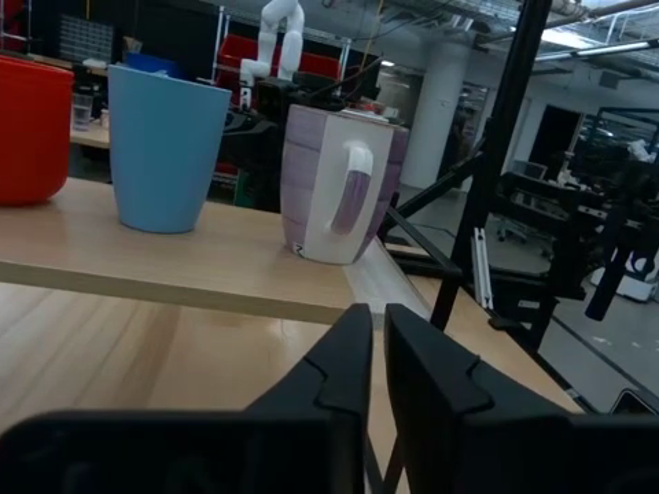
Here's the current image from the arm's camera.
Operator: Where along the depth axis is point (570, 54), counting from the camera, in metres? Answer in JSON.
Robot: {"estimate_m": 4.43}
Operator: Camera-to-point (440, 351) range, in metres? Answer in JSON.
Robot: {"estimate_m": 0.08}
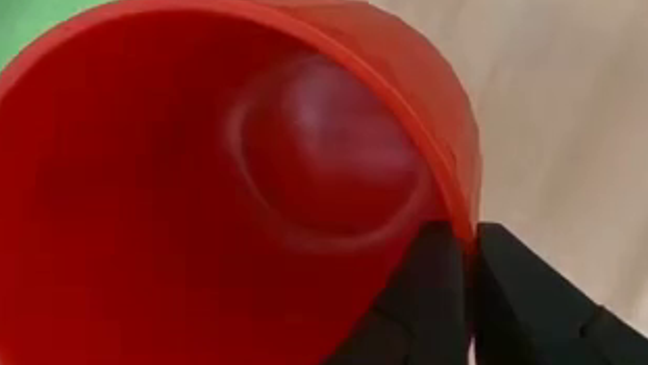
Operator: Where along the depth axis is point (499, 13), counting from the camera, in metres? Answer in JSON.
Robot: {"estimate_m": 0.22}
Operator: Camera-to-point (609, 341) range, in metres? Answer in JSON.
Robot: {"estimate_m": 0.07}
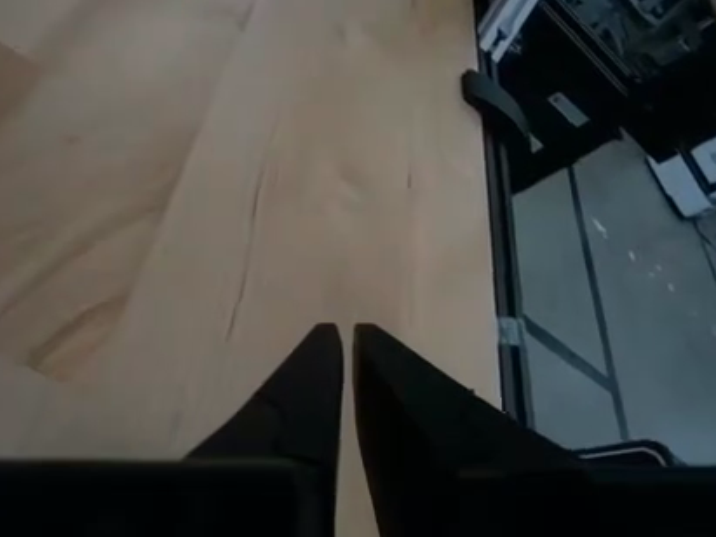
Operator: Where along the depth axis is point (112, 398), counting from the camera, in metres? Answer in JSON.
Robot: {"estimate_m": 0.13}
Operator: Camera-to-point (124, 220) range, in metres? Answer in JSON.
Robot: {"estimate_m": 0.15}
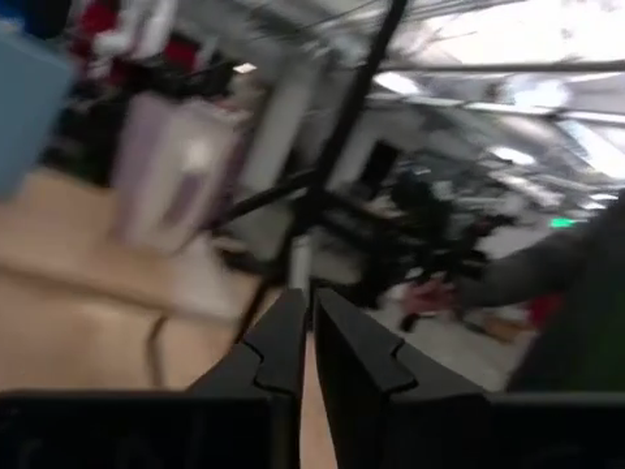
Operator: Where along the depth axis is point (582, 102), counting from the camera, in metres? Answer in JSON.
Robot: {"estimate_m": 4.27}
Operator: Camera-to-point (386, 93) range, in metres? Answer in JSON.
Robot: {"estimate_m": 4.88}
